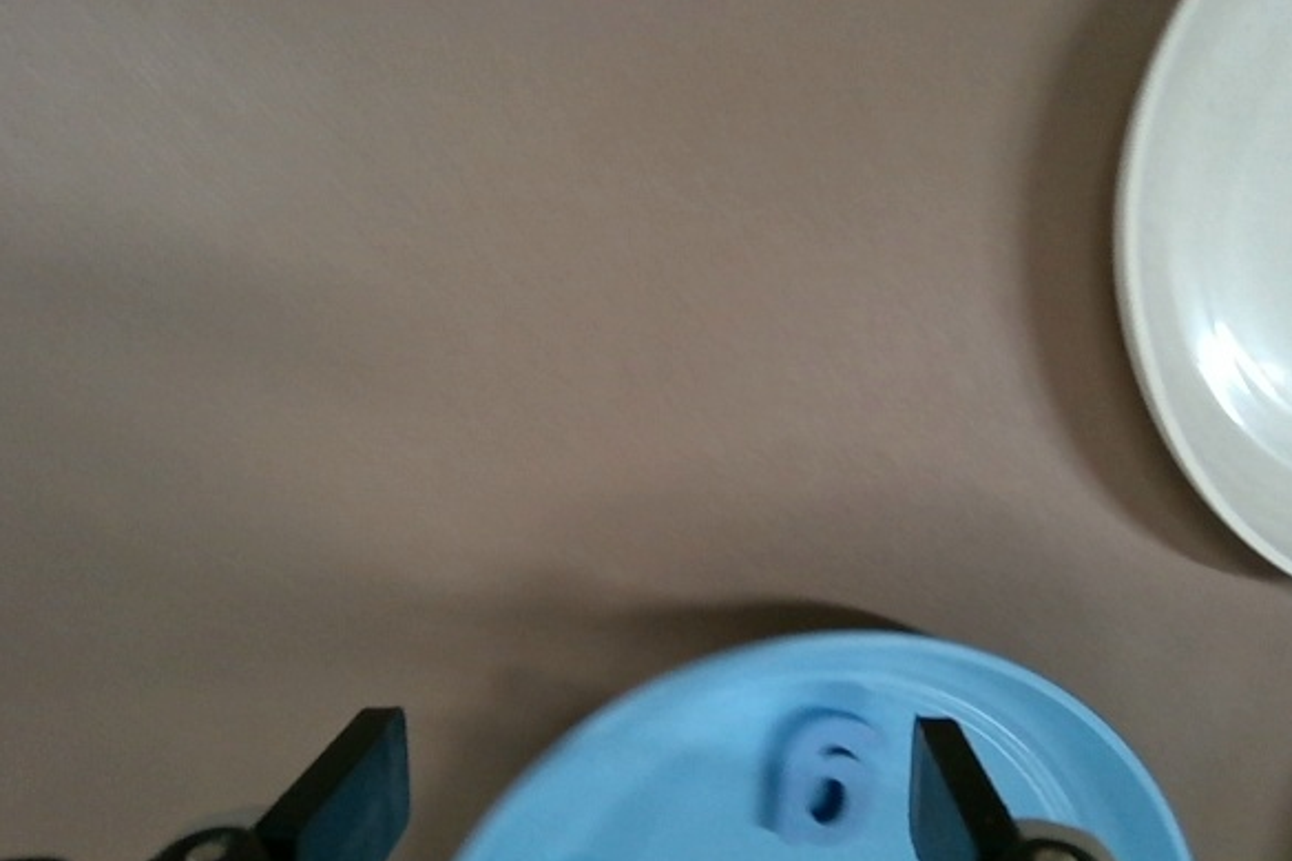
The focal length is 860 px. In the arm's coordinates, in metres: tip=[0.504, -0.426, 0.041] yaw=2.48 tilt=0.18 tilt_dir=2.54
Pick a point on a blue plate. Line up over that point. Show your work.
Blue plate: at (724, 811)
Spot straight below the gripper: (647, 703)
Gap right in the image ≈ 0.020 m
Gap up in the image ≈ -0.036 m
Image right, in the arm's axes = (cos(yaw), sin(yaw)) = (cos(2.48), sin(2.48)) = (-0.789, 0.614)
Image up, in the arm's axes = (-sin(yaw), cos(yaw)) = (-0.614, -0.789)
Move = gap right × image right + gap up × image up = 0.020 × (-0.789, 0.614) + (-0.036) × (-0.614, -0.789) = (0.006, 0.041) m
New position = tip + move = (0.504, -0.426) + (0.006, 0.041) = (0.510, -0.385) m
Length of the move = √(0.006² + 0.041²) = 0.041 m
Lined up already (within 0.02 m)? 0.041 ≥ 0.02, so no
